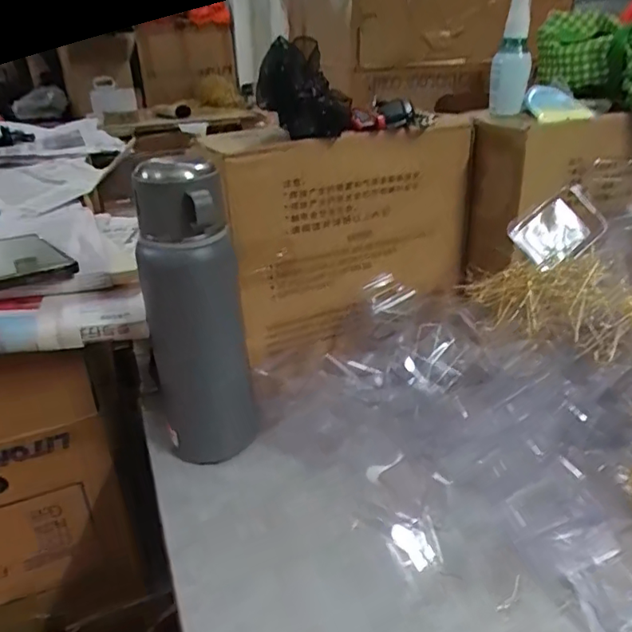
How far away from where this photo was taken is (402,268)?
2.032 feet

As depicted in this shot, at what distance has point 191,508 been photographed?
1.533 ft

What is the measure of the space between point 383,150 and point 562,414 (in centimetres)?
30.7

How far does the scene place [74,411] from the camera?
605mm

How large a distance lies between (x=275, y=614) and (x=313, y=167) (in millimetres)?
379

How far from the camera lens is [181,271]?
1.518 feet

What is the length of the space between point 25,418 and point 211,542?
0.913 ft

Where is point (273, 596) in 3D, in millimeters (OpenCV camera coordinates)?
(-31, 207, 405)

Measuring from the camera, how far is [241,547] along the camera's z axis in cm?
44.3

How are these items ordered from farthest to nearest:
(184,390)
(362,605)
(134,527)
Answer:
1. (134,527)
2. (184,390)
3. (362,605)

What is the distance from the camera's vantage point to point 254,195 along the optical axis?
0.500m

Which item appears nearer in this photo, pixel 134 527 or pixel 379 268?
pixel 379 268

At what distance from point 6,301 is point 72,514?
0.304 m

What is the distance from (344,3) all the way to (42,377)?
603 millimetres

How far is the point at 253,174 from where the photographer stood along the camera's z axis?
19.01 inches

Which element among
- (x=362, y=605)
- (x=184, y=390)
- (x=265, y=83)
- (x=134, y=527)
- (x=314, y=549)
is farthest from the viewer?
(x=134, y=527)

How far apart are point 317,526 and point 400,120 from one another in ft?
1.248

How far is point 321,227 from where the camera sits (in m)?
0.559

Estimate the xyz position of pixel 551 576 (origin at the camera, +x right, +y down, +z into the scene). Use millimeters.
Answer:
(173, 192, 404)

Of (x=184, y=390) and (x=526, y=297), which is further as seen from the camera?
(x=184, y=390)

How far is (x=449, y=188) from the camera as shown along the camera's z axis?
0.600m

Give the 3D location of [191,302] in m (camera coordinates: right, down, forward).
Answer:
(-0.113, -0.013, 0.500)

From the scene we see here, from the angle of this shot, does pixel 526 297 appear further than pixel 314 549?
Yes
